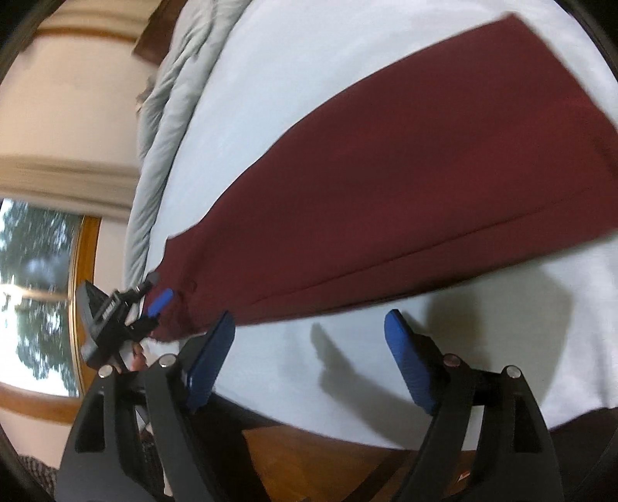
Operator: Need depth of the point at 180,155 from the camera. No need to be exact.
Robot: 66 centimetres
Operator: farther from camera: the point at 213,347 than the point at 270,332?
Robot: No
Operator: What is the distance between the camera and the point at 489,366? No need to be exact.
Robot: 9 centimetres
